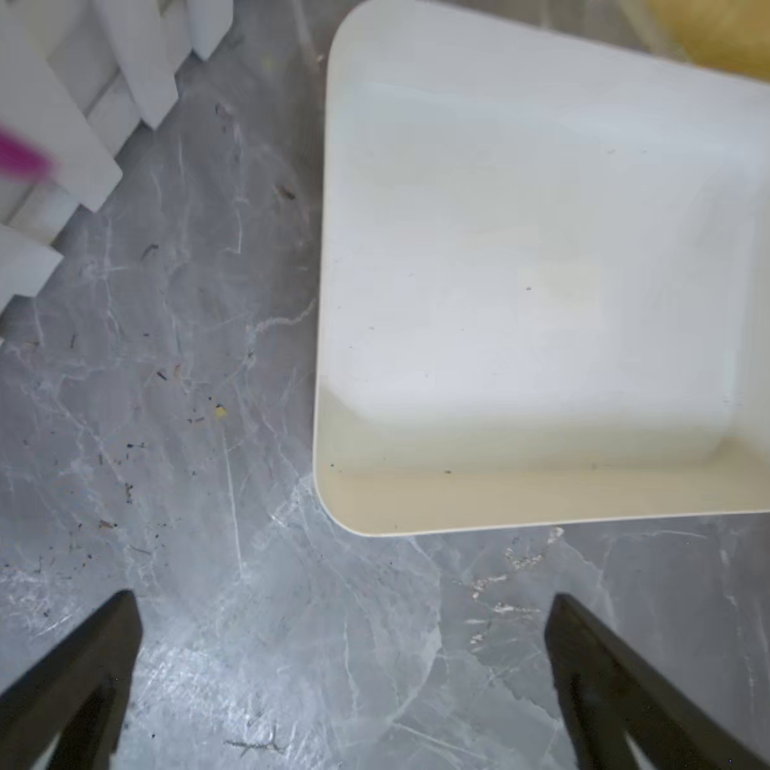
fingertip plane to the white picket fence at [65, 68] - 3 in
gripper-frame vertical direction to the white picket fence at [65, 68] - up
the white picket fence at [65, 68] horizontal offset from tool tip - left: 3 in
